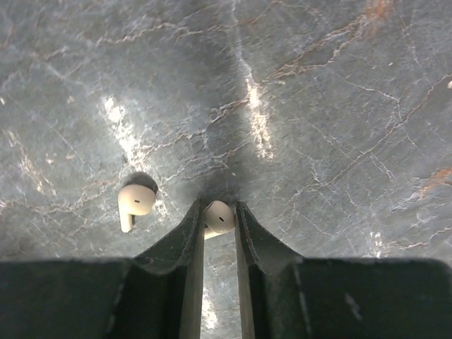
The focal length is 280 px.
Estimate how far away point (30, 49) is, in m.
0.116
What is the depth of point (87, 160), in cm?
13.8
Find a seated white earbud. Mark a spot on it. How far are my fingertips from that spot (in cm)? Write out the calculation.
Where the fingertips would meet: pixel (221, 208), depth ≈ 14.9 cm
Seated white earbud: pixel (135, 198), depth ≈ 13.5 cm
Forward = object depth - fingertip depth = 13.5 - 14.9 = -1.4 cm
Right of the fingertips ≈ -4.1 cm
Down from the fingertips ≈ -0.7 cm
Distance = √(forward² + right² + down²) = √((-1.4)² + (-4.1)² + (-0.7)²) = 4.4 cm
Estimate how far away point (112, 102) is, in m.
0.127
